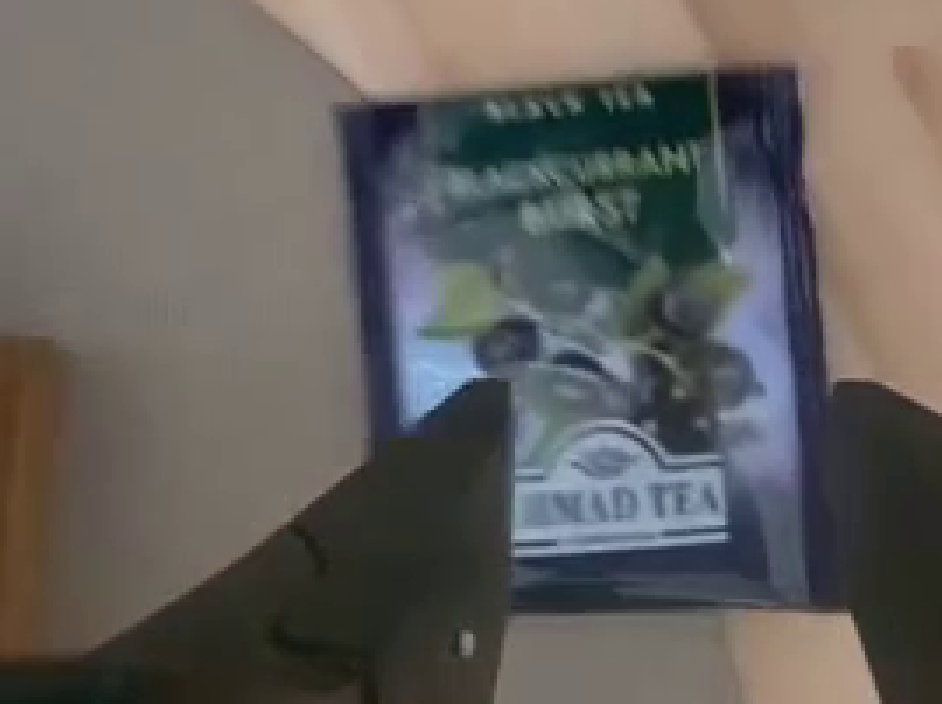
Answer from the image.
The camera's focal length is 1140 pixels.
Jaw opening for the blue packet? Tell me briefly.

The blue packet: about 64 mm.

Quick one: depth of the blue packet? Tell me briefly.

Roughly 160 mm.

